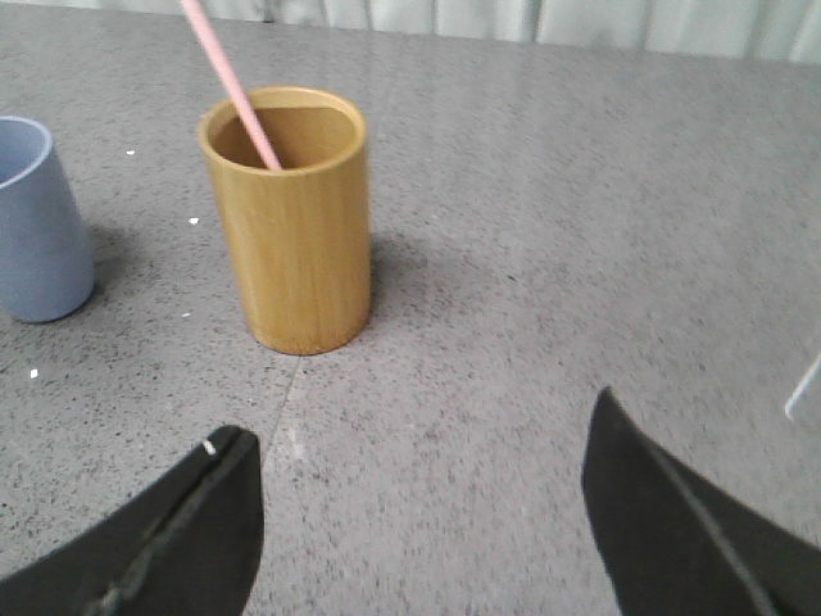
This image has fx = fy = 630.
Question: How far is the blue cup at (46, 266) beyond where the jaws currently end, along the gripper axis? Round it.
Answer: 0.24 meters

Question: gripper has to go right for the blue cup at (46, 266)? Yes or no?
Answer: no

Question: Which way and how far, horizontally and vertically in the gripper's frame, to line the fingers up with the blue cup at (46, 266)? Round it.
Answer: left 0.21 meters, then down 0.04 meters

